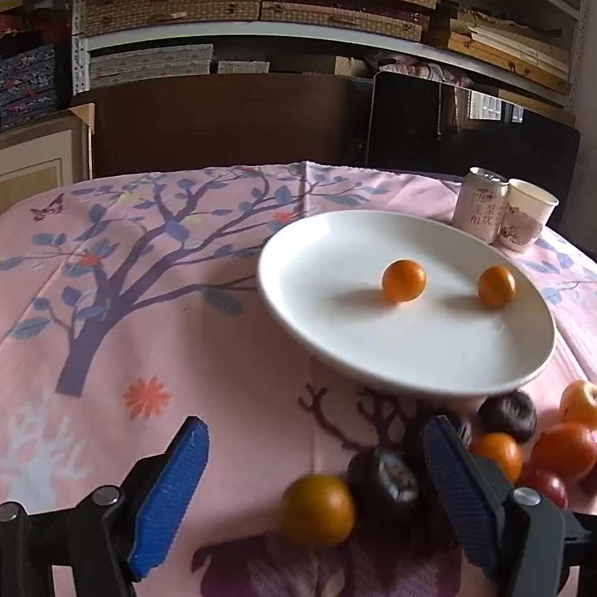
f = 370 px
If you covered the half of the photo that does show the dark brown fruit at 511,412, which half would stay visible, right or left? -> left
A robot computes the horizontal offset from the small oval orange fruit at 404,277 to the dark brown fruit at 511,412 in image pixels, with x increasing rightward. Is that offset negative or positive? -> positive
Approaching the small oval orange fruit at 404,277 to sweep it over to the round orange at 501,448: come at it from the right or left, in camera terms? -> left
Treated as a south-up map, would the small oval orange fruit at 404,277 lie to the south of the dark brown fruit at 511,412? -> yes
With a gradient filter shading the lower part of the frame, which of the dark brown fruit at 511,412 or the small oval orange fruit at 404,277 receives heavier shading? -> the dark brown fruit
